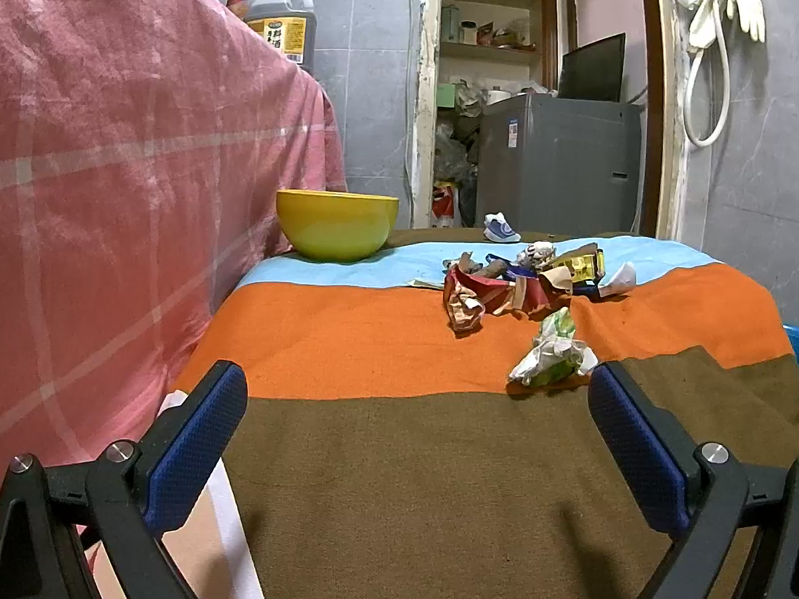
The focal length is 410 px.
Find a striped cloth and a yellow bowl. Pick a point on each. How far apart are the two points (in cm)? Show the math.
Striped cloth: pixel (91, 139), depth: about 14.1 cm
Yellow bowl: pixel (328, 226), depth: about 39.2 cm
Offset in the image plane: about 7.3 cm
Depth offset = 39.2 - 14.1 = 25.1 cm
Distance = sqrt(offset in the image plane^2 + depth offset^2) = sqrt(7.3^2 + 25.1^2) = 26.1 cm
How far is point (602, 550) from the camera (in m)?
0.10
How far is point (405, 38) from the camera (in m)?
0.85
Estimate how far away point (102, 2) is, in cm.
12.3
